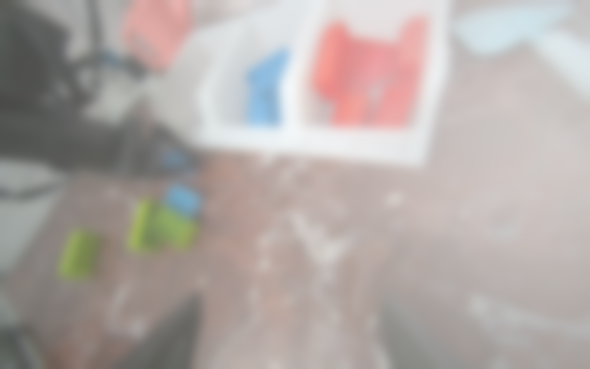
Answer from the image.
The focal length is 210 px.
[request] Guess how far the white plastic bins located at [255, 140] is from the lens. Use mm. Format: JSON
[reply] {"answer_mm": 245}
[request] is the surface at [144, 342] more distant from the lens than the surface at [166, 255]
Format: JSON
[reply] {"answer": false}
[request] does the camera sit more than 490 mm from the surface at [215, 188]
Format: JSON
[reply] {"answer": false}
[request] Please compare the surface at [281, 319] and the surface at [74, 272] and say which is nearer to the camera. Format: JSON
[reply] {"answer": "surface at [281, 319]"}
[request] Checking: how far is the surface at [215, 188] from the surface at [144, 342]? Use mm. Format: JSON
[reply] {"answer_mm": 239}
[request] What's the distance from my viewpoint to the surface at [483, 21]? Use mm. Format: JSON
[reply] {"answer_mm": 207}
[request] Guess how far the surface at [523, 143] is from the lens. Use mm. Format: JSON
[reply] {"answer_mm": 172}
